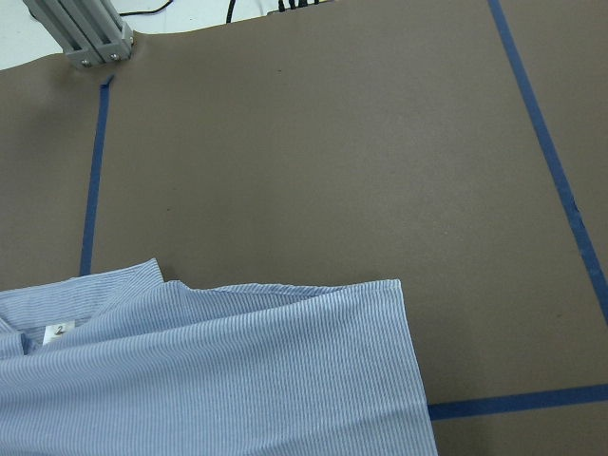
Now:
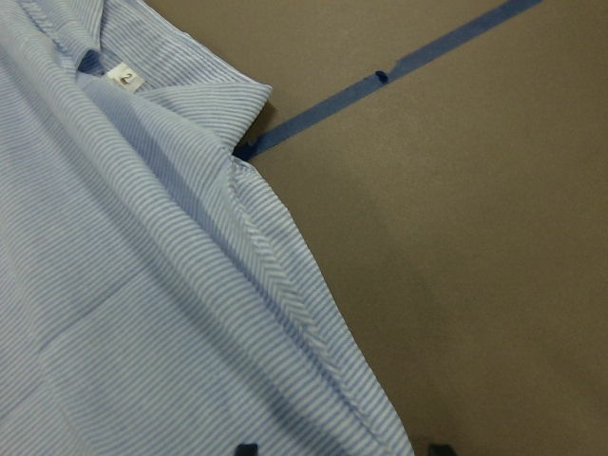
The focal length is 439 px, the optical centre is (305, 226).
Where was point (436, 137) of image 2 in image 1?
out of view
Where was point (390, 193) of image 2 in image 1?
out of view
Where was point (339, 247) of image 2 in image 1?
out of view
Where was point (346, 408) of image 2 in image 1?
out of view
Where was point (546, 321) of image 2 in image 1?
out of view
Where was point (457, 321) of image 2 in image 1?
out of view
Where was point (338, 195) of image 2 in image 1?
out of view
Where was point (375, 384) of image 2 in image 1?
out of view
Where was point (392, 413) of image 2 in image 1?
out of view
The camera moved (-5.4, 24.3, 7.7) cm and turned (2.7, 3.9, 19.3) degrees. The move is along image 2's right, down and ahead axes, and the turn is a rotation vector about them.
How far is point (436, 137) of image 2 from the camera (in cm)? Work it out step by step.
Same point in image 1: out of view, so can't triangulate
Depth ~ 19.8 cm
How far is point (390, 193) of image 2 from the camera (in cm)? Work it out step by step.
Same point in image 1: out of view, so can't triangulate
Depth ~ 19.3 cm
